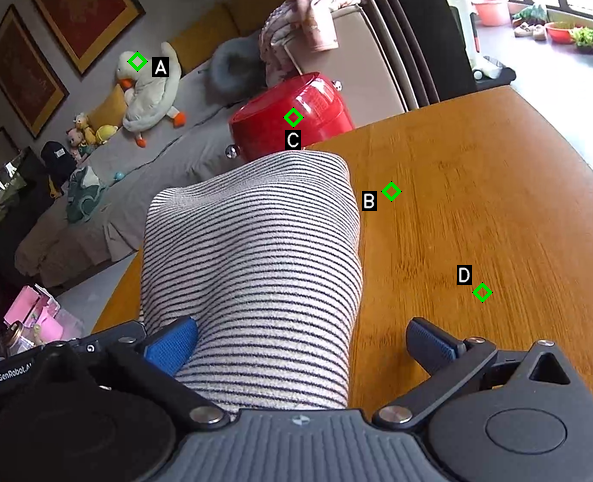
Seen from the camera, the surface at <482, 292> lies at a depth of 14.5cm.
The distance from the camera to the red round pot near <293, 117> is 57.3cm.
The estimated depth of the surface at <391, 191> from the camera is 24.3cm.
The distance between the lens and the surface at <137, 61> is 149.8cm.
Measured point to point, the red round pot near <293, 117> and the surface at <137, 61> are 154.7cm apart.
